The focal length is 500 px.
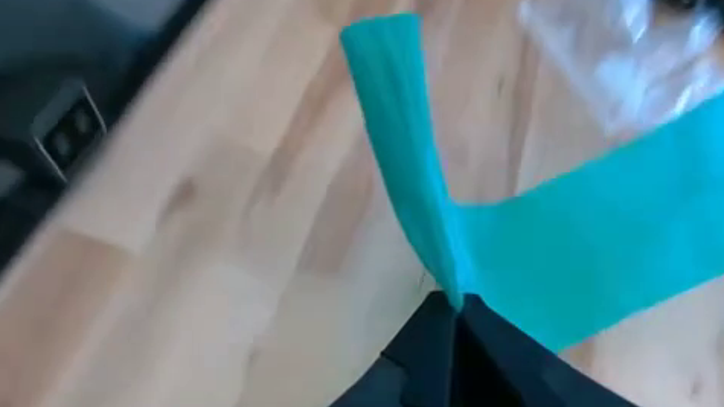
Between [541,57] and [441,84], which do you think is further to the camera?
[541,57]

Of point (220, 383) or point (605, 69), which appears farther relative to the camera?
point (605, 69)

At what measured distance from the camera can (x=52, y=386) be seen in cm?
25.6

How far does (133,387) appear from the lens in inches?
10.28

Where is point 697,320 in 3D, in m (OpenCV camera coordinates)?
(0.249, 0.087, 0.339)

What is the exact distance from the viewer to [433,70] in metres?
0.415

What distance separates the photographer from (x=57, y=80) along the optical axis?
11.20 inches

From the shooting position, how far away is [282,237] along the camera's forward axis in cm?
31.8

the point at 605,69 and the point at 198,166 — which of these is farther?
the point at 605,69

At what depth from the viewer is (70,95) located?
0.934ft

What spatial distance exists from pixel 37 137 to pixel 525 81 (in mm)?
357

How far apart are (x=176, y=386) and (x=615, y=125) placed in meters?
0.396

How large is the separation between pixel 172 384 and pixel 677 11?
604 millimetres

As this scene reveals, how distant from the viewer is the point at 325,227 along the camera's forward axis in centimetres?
32.6

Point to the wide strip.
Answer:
(674, 214)

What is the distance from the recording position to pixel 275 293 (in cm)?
29.9

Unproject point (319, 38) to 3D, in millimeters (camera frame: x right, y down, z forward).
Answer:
(-33, -132, 409)

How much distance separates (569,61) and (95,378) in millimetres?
442
